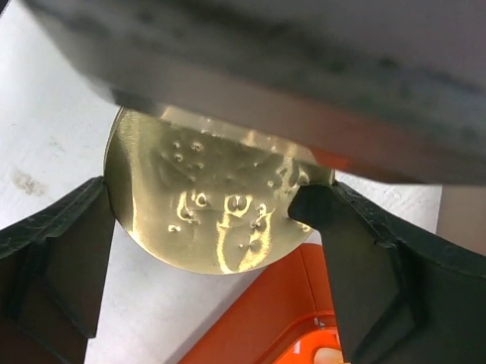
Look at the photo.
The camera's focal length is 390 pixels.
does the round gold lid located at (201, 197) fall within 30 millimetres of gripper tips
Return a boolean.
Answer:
True
